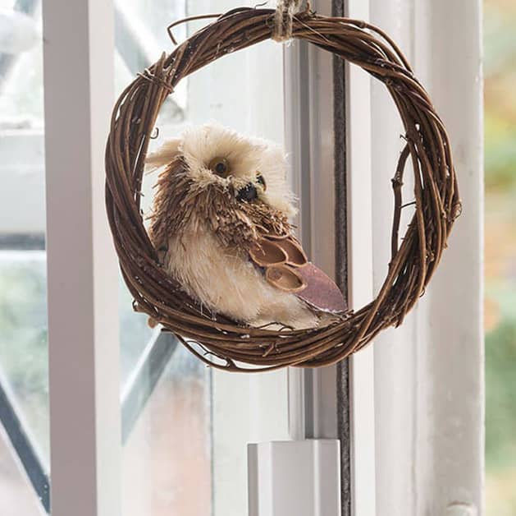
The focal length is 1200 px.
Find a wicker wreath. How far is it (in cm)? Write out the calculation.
Pixel: (404, 259)
Edges: (135, 303), (423, 91)
Size in the image = √((423 - 135)² + (303 - 91)²) = 358 px
Actual size ≈ 18.0 cm
Distance from the camera = focal length × actual size / size in the image = 1200 × 18.0 / 358 = 60.3 cm
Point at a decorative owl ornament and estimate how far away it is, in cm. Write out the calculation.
Pixel: (236, 232)
Edges: (174, 140), (300, 327)
Size in the image = √((300 - 174)² + (327 - 140)²) = 225 px
Actual size ≈ 11.4 cm
Distance from the camera = focal length × actual size / size in the image = 1200 × 11.4 / 225 = 60.8 cm
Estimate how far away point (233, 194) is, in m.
0.605
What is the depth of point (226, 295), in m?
0.597
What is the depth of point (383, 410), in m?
0.820
